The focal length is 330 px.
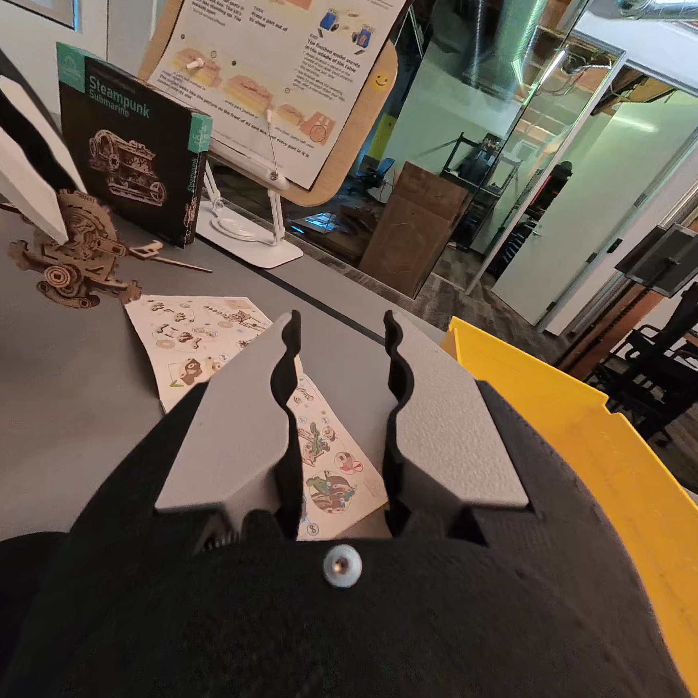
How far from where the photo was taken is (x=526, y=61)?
471.7 centimetres

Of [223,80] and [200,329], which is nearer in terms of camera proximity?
[200,329]

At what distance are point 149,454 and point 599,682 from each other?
0.083m

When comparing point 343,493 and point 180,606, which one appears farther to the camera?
point 343,493

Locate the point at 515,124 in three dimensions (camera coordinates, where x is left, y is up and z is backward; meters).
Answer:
(-2.030, 2.734, -3.893)

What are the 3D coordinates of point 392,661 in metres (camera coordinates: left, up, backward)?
(-0.006, -0.040, -0.042)

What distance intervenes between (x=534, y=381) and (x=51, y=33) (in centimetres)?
377.7

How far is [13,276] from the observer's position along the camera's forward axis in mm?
294

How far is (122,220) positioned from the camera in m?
0.451

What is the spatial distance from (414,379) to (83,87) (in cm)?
55.5

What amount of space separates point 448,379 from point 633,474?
349mm

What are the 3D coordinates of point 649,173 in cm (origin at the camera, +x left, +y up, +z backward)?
(-288.6, 168.1, -308.7)

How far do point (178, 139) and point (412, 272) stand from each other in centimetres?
257.0

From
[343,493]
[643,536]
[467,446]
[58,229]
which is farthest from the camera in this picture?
[643,536]

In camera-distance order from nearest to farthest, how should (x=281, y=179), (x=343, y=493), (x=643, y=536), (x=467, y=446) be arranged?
(x=467, y=446)
(x=343, y=493)
(x=643, y=536)
(x=281, y=179)

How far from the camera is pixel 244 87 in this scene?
17.04 inches

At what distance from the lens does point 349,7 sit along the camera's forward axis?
399mm

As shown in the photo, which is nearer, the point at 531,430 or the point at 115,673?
the point at 115,673

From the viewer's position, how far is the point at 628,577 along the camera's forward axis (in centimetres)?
5.4

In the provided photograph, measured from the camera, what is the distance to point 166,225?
443 mm

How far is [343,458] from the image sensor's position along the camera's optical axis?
11.37 inches

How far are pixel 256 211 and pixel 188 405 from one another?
349.2 cm

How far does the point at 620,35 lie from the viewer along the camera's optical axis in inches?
103.57
